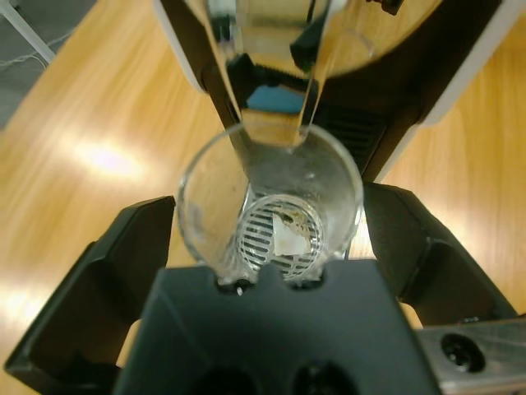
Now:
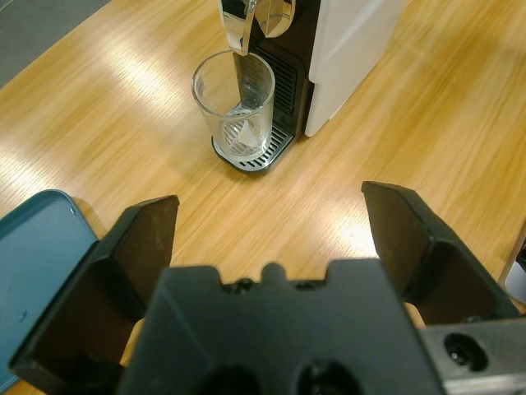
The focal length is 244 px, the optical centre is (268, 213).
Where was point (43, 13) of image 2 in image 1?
out of view
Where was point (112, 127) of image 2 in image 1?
hidden
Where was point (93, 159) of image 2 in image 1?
hidden
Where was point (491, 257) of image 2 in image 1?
out of view
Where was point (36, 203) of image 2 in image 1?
out of view
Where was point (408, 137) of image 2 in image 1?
[503, 136]
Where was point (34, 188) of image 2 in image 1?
out of view
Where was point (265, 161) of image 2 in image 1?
hidden
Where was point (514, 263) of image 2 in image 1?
out of view
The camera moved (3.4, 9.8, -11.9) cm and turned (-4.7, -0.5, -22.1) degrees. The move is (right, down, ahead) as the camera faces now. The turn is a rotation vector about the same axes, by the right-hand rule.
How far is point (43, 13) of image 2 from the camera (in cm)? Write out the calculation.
In image 1: out of view, so can't triangulate
Estimated depth ≈ 146.5 cm
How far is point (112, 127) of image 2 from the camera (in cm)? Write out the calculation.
In image 1: hidden, so can't triangulate
Estimated depth ≈ 32.6 cm
